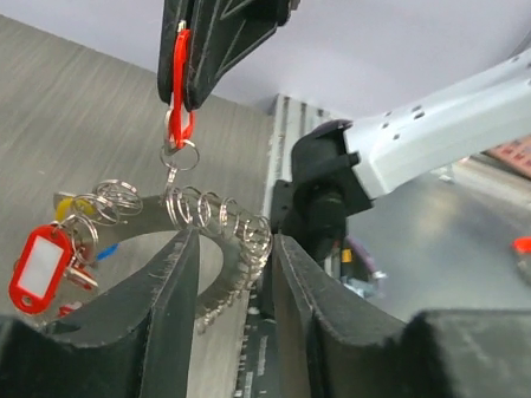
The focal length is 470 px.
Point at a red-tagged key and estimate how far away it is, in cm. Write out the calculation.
Position in the image: (44, 262)
Opposite edges: (19, 259), (61, 278)
Size in pixels = sqrt((61 - 19)^2 + (278 - 259)^2) = 46 px
Physical size: about 2.3 cm
Depth = focal length * physical size / size in pixels = 470 * 2.3 / 46 = 23.5 cm
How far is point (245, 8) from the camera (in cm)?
21.2
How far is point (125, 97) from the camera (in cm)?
61.8
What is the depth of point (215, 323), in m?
0.431
